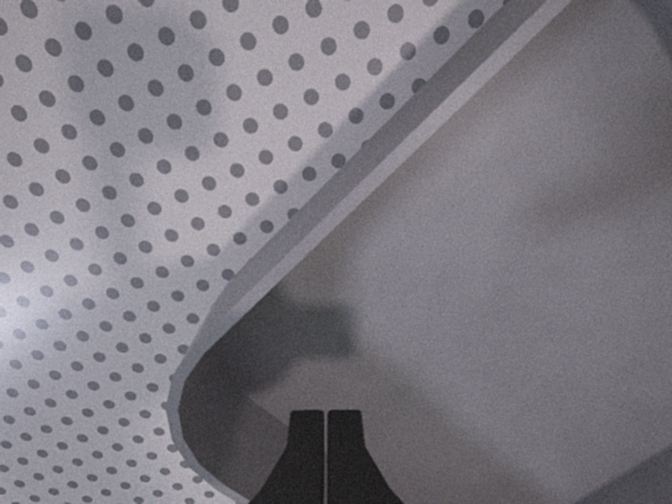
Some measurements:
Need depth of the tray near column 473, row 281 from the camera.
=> 14.7 cm
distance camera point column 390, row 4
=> 11.6 cm
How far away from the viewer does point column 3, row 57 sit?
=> 11.9 cm
